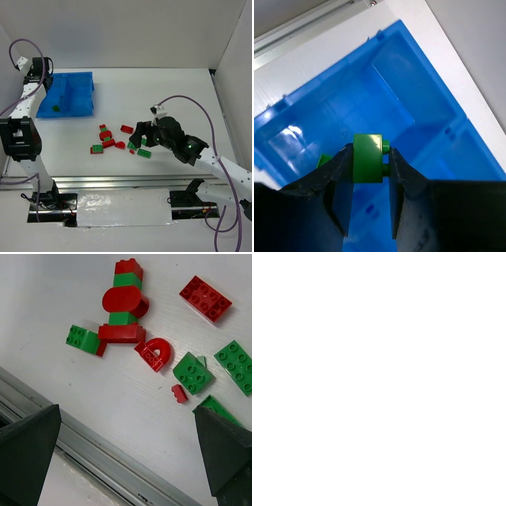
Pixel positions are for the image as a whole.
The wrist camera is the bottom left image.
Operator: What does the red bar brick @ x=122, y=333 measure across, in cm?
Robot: 2.7 cm.
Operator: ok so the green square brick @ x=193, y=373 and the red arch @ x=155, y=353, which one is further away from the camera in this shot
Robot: The red arch.
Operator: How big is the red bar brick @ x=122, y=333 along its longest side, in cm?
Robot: 7.0 cm.
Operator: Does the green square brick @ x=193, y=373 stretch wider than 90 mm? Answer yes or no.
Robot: No.
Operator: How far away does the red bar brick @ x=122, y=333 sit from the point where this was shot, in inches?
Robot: 13.1 in.
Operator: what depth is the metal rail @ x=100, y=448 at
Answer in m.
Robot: 0.375 m.
